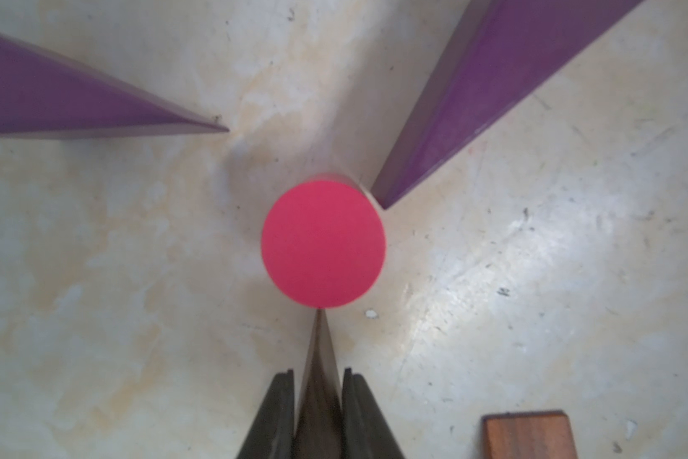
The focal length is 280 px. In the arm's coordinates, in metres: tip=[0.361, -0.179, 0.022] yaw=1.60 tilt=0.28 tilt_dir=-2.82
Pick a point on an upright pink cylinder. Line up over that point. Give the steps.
Upright pink cylinder: at (323, 240)
Spot straight below the gripper: (310, 381)
Offset right in the image ≈ 0.005 m
Offset up in the image ≈ 0.052 m
Image right, in the arm's axes = (cos(yaw), sin(yaw)) = (cos(1.60), sin(1.60)) = (-0.029, 1.000)
Image up, in the arm's axes = (-sin(yaw), cos(yaw)) = (-1.000, -0.029)
Move = offset right * image right + offset up * image up = 0.005 * (-0.029, 1.000) + 0.052 * (-1.000, -0.029) = (-0.052, 0.003) m
New position = tip + move = (0.361, -0.179) + (-0.052, 0.003) = (0.309, -0.176) m
Distance to move = sqrt((-0.052)^2 + 0.003^2) = 0.052 m
Lined up to begin with (within 0.02 m)? 0.052 >= 0.02, so no
